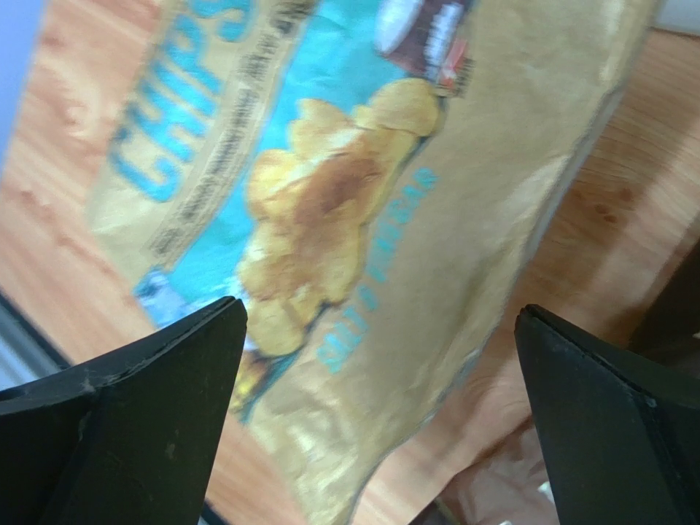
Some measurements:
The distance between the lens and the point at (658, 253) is 18 cm.
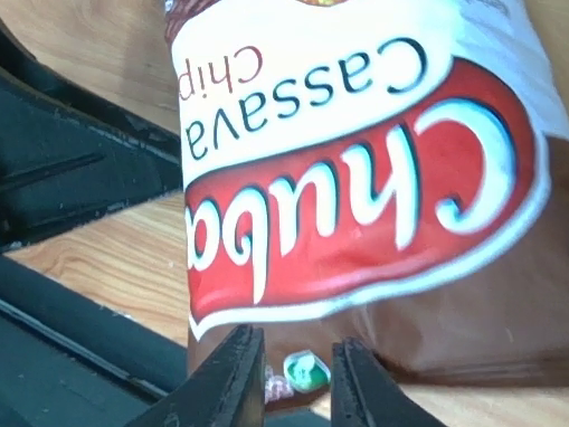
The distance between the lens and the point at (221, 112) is 22 cm.
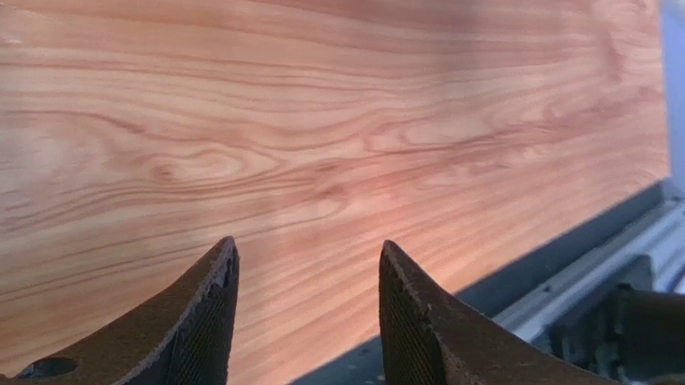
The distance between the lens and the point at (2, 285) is 13 cm.
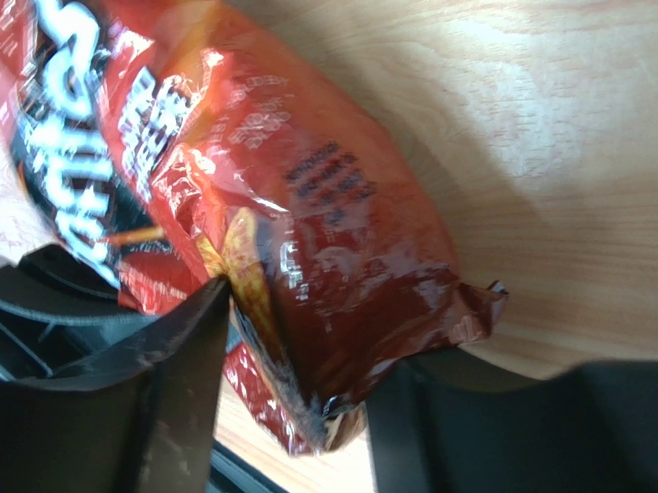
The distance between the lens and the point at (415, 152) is 13 cm.
